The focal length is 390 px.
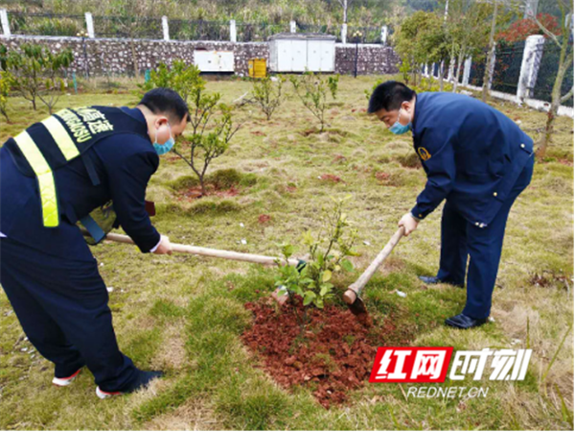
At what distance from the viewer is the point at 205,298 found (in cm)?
342

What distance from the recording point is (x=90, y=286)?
227cm

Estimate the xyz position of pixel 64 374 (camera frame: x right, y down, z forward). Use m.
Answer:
(-1.55, 1.10, 2.71)

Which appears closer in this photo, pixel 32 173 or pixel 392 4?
pixel 32 173

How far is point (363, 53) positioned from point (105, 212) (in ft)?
103

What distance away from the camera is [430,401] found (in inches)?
97.3

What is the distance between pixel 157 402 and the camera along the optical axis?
2.45 metres

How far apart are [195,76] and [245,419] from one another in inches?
218

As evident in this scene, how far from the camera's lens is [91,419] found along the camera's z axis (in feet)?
7.93

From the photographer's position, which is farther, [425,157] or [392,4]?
[392,4]

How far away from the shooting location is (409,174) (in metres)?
7.24

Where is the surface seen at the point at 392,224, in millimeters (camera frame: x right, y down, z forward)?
(1492, 116, 5531)

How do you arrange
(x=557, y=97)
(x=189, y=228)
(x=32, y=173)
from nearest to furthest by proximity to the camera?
(x=32, y=173), (x=189, y=228), (x=557, y=97)

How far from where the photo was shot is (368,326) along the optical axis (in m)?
3.12

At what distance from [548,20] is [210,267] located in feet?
63.2

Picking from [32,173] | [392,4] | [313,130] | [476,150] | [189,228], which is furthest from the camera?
[392,4]

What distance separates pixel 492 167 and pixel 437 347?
1.40m

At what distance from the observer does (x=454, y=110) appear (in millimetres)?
2918

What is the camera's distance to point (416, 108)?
3.07 metres

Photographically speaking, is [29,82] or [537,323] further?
[29,82]

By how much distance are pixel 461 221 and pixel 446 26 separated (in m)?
14.1

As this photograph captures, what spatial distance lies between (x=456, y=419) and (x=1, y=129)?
11.9m

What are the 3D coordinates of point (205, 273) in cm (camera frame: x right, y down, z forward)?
(-86, 60, 409)
